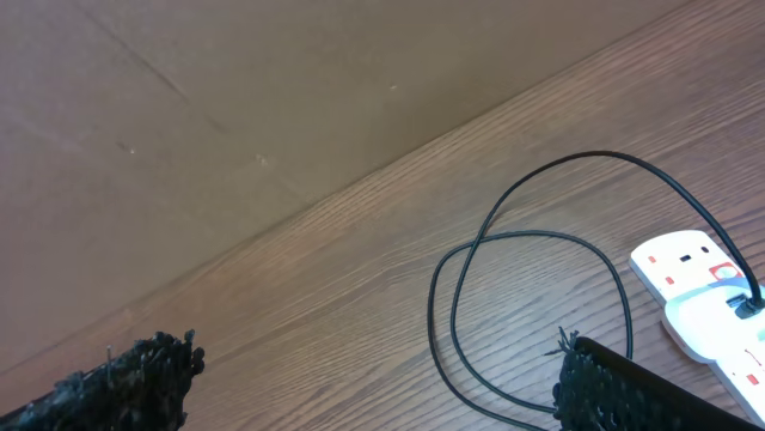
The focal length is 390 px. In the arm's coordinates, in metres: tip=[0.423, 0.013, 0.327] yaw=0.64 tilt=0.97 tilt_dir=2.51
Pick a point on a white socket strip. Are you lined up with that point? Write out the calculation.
White socket strip: at (691, 277)
Spot straight below the gripper: (521, 401)
Gap right in the image: about 0.158 m
Gap up in the image: about 0.093 m
Image right, in the arm's axes = (cos(yaw), sin(yaw)) = (cos(0.64), sin(0.64)) = (0.802, 0.597)
Image up, in the arm's axes = (-sin(yaw), cos(yaw)) = (-0.597, 0.802)
Move = gap right * image right + gap up * image up = 0.158 * (0.802, 0.597) + 0.093 * (-0.597, 0.802) = (0.071, 0.169) m
Goal = tip + move = (0.423, 0.013) + (0.071, 0.169) = (0.494, 0.182) m
Length of the move = sqrt(0.071^2 + 0.169^2) = 0.183 m
Lined up (within 0.02 m)? 0.183 >= 0.02, so no
